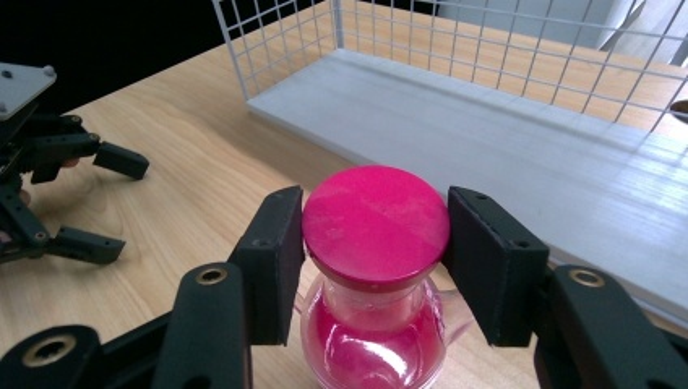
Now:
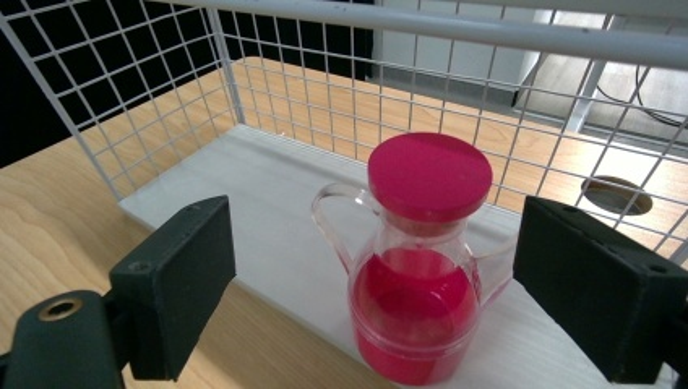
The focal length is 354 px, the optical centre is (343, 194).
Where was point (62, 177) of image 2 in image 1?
[191, 87]
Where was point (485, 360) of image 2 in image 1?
[572, 214]
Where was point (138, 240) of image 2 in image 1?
[264, 131]
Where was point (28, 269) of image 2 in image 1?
[182, 147]
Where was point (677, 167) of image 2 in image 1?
out of view
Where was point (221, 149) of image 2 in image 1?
[326, 67]
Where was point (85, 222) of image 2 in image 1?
[217, 118]
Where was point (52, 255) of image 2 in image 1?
[198, 138]
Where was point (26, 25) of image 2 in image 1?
out of view
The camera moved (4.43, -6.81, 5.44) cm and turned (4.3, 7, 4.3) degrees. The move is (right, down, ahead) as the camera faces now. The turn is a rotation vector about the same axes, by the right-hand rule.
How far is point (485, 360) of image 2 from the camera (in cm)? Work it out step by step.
In image 1: (572, 214)
Lens distortion: small
Corrected for the turn = (572, 214) rotated by (-4.3, -7, -4.3) degrees = (518, 224)
Shift in y = 224 - 360 = -136 px
Pixels from centre = 224 - 194 = 30 px
Depth = (focal length × move down - pixels from centre × move ahead) / shift = (354 × (-6.81) - 30 × 5.44) / (-136) = (-2410.74 - 163.2) / (-136) = -2573.94 / (-136) = 18.9 cm
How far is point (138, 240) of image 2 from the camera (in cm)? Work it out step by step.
In image 1: (264, 131)
Lens distortion: small
Corrected for the turn = (264, 131) rotated by (-4.3, -7, -4.3) degrees = (214, 164)
Shift in x = 214 - 138 = 76 px
Pixels from centre = 214 - 343 = -129 px
Depth = (focal length × move right - pixels from centre × move ahead) / shift = (354 × 4.43 - (-129) × 5.44) / 76 = (1568.22 - (-701.76)) / 76 = 2269.98 / 76 = 29.9 cm
